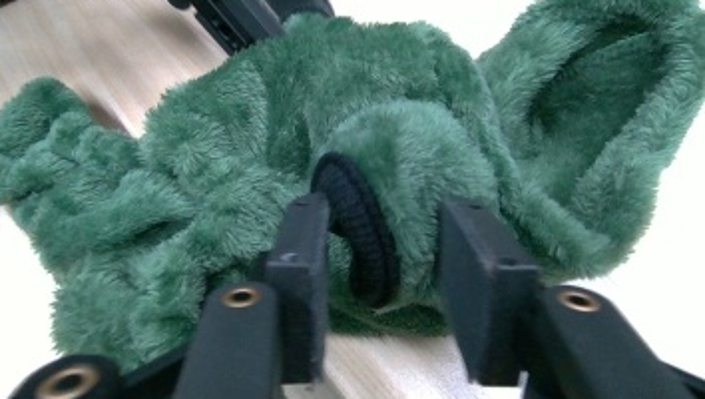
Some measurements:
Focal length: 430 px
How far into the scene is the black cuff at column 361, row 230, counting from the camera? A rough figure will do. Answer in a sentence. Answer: The depth of the black cuff at column 361, row 230 is 10 cm.
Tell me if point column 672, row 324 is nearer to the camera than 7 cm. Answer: no
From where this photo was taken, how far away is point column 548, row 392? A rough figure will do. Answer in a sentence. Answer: Point column 548, row 392 has a depth from the camera of 7 cm.
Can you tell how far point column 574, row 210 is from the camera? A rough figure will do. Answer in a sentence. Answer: The camera is separated from point column 574, row 210 by 10 cm.
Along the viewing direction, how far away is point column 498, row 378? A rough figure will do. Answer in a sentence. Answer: The camera's distance to point column 498, row 378 comes out to 8 cm.
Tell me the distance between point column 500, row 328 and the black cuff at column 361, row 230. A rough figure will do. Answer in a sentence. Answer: The estimated distance from the black cuff at column 361, row 230 to point column 500, row 328 is 4 cm.
